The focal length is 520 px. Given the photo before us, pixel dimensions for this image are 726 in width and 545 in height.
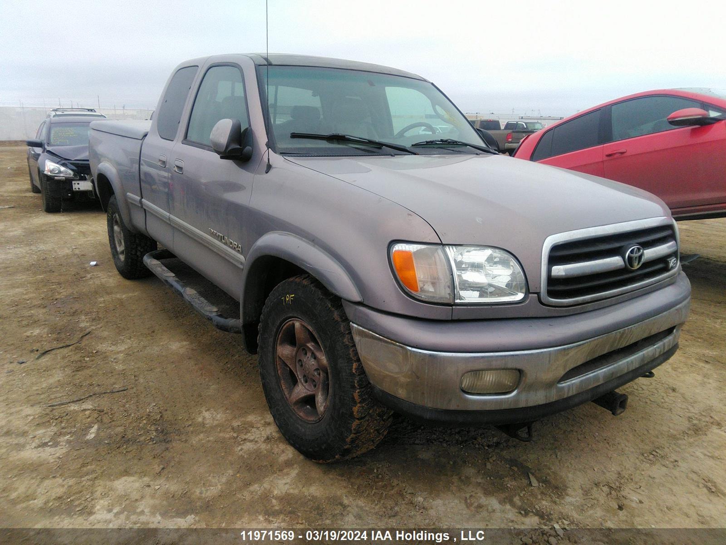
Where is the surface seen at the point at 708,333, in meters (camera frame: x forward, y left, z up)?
(3.92, -2.58, -0.46)

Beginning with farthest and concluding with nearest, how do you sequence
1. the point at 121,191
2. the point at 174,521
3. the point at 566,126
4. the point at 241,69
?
the point at 566,126 > the point at 121,191 > the point at 241,69 > the point at 174,521

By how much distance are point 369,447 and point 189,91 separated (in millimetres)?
2811

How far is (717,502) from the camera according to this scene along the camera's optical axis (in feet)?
7.24

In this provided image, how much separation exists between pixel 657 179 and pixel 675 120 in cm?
61

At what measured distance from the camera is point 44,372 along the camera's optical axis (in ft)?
10.8

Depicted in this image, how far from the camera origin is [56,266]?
563 centimetres

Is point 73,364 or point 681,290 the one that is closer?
point 681,290

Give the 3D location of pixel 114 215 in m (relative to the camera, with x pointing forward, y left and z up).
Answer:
(5.00, 2.37, 0.54)

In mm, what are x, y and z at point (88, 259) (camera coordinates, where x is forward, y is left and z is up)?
(5961, 3124, 151)

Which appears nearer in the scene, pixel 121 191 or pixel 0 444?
pixel 0 444

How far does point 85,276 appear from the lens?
17.3 feet

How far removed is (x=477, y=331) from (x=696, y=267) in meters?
5.01

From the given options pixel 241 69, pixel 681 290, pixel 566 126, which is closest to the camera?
pixel 681 290

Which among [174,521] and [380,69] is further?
[380,69]

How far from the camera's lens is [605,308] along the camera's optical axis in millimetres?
2109

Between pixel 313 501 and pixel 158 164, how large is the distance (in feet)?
8.85

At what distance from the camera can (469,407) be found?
1882 millimetres

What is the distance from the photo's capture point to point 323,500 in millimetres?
2209

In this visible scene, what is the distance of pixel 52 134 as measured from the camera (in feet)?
31.3

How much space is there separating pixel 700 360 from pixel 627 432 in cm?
122

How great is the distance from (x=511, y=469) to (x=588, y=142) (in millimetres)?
4286

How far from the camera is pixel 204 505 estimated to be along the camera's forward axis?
7.11 ft
